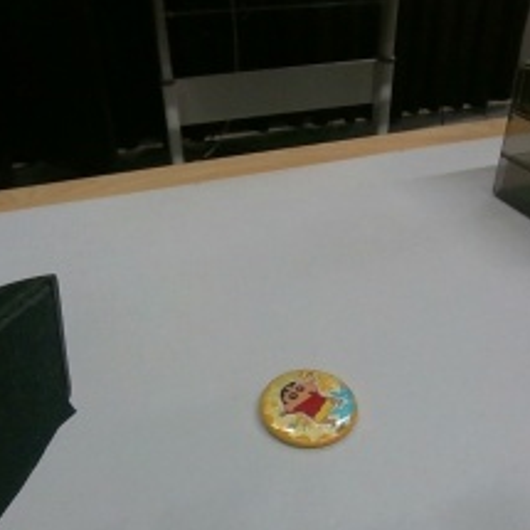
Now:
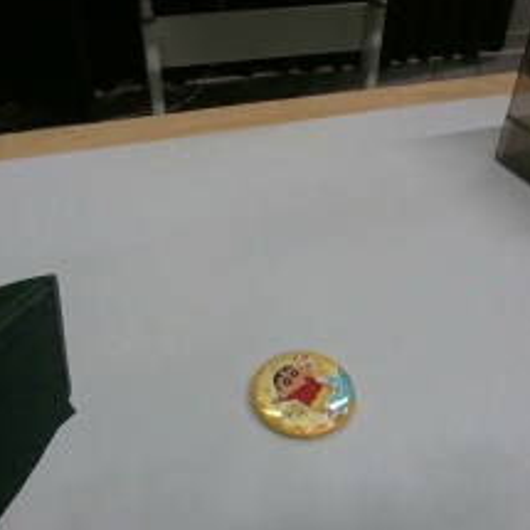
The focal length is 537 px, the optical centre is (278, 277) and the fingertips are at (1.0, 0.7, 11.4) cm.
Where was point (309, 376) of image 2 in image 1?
[314, 391]
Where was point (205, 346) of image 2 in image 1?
[216, 366]
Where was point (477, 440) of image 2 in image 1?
[475, 447]
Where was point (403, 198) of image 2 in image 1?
[405, 231]
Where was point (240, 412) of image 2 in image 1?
[248, 424]
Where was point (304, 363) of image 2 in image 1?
[309, 380]
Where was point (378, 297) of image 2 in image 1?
[380, 320]
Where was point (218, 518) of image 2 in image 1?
[225, 519]
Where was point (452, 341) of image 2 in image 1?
[451, 359]
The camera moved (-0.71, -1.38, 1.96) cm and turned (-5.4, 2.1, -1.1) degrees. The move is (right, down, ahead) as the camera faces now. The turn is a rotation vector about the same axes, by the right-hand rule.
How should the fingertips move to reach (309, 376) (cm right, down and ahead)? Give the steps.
In image 1: (314, 391)
Lens distortion: small
Without the rotation = (314, 391) rotated by (5.4, -2.1, 1.1) degrees = (292, 339)
Disparity in y = 339 - 376 = -37 px
Pixels from centre = 339 - 277 = 62 px
Depth = (focal length * move down - pixels from centre * move ahead) / disparity = (537 * (-1.38) - 62 * 1.96) / (-37) = (-741.06 - 121.52) / (-37) = -862.58 / (-37) = 23.3 cm
Right of the camera = (x - centre x) * depth / focal length = (309 - 278) * 23.3 / 537 = 1.3 cm
Down from the camera = (y - centre y) * depth / focal length = (376 - 277) * 23.3 / 537 = 4.3 cm
Offset = (right, down, depth) - fingertips = (1.3, 4.3, 23.3) - (1.0, 0.7, 11.4) = (0.3, 3.6, 11.9) cm
Would closing now pinch that exact spot? no
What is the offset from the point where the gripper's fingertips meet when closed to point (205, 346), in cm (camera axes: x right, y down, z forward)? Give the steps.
In image 1: (216, 366)
Lens distortion: small
Without the rotation = (216, 366) rotated by (5.4, -2.1, 1.1) degrees = (196, 314)
Disparity in y = 314 - 346 = -32 px
Pixels from centre = 314 - 277 = 37 px
Depth = (focal length * move down - pixels from centre * move ahead) / disparity = (537 * (-1.38) - 37 * 1.96) / (-32) = (-741.06 - 72.52) / (-32) = -813.58 / (-32) = 25.4 cm
Right of the camera = (x - centre x) * depth / focal length = (205 - 278) * 25.4 / 537 = -3.5 cm
Down from the camera = (y - centre y) * depth / focal length = (346 - 277) * 25.4 / 537 = 3.3 cm
Offset = (right, down, depth) - fingertips = (-3.5, 3.3, 25.4) - (1.0, 0.7, 11.4) = (-4.5, 2.6, 14.0) cm
Would closing now pinch that exact spot? no
